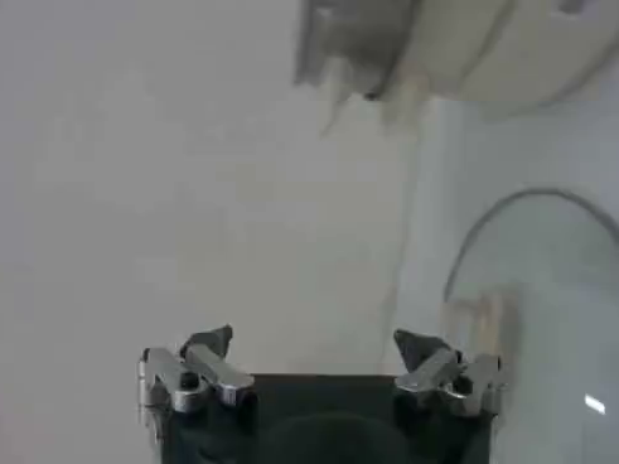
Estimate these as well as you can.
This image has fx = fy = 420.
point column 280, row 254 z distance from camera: 42.7 centimeters.
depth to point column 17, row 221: 39.8 centimeters.
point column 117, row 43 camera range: 39.5 centimeters.
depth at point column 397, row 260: 44.1 centimeters.
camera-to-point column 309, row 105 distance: 41.9 centimeters.
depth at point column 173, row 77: 40.3 centimeters.
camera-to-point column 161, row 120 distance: 40.5 centimeters.
